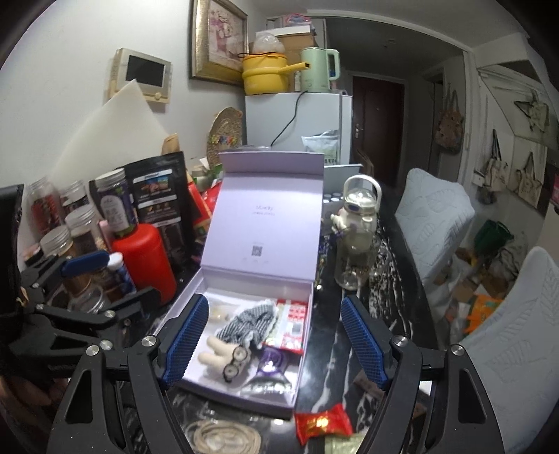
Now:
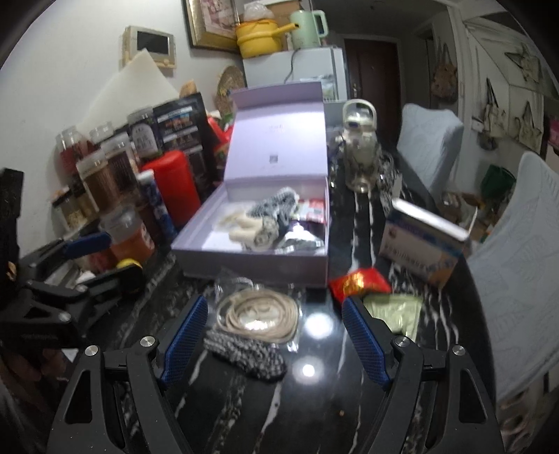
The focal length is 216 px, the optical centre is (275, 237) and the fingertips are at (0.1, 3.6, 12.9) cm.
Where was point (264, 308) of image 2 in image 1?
[229, 436]
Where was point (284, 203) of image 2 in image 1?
[261, 321]
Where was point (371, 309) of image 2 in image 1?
[330, 447]
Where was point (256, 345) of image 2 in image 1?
out of view
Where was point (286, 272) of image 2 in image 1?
[252, 410]
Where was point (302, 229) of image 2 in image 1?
[274, 365]
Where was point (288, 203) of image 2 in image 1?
[265, 320]
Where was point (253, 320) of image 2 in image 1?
[219, 444]
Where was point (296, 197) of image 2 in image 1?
[276, 308]
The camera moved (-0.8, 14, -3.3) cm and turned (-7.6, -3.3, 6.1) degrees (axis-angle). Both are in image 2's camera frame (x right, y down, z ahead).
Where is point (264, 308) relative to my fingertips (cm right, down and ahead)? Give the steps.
Same point in image 1: (229, 436)
Lens distortion: too large to triangulate
Depth ≈ 24.0 cm
Right of the camera ≈ -1.2 cm
Down from the camera ≈ 8.1 cm
From the fingertips = (right, down, depth) - fingertips = (-1.2, 8.1, 24.0) - (0.1, 3.6, 12.9) = (-1.3, 4.5, 11.1) cm
Would the fingertips close on that exact spot? no
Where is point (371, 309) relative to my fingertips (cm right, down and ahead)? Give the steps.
Same point in image 1: (330, 447)
Lens distortion: too large to triangulate
Depth ≈ 22.6 cm
Right of the camera ≈ 11.3 cm
Down from the camera ≈ 8.5 cm
From the fingertips = (right, down, depth) - fingertips = (11.3, 8.5, 22.6) - (0.1, 3.6, 12.9) = (11.2, 4.9, 9.7) cm
Would the fingertips close on that exact spot? no
